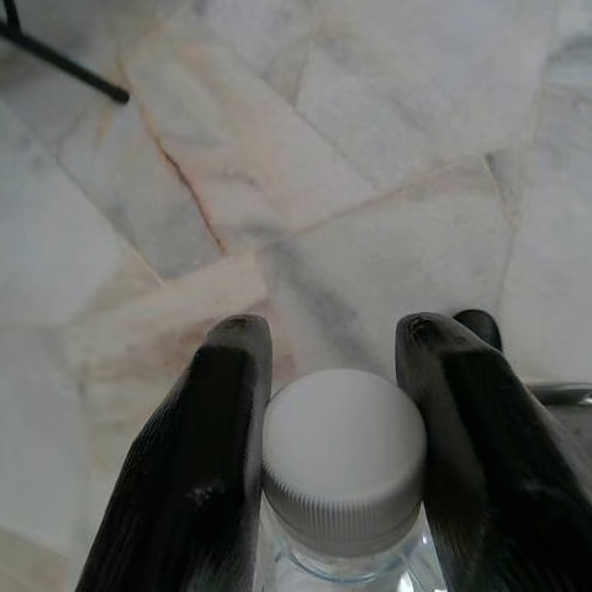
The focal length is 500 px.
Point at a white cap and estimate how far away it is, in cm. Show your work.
Location: (345, 437)
Endpoints: (344, 369), (344, 556)
Size in the image = 556 − 369 = 187 px
Actual size ≈ 3.0 cm
Depth = focal length × actual size / size in the image = 500 × 3.0 / 187 = 8.0 cm
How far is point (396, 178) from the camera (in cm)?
69.2
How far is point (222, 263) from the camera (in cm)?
73.1
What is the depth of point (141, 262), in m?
0.770
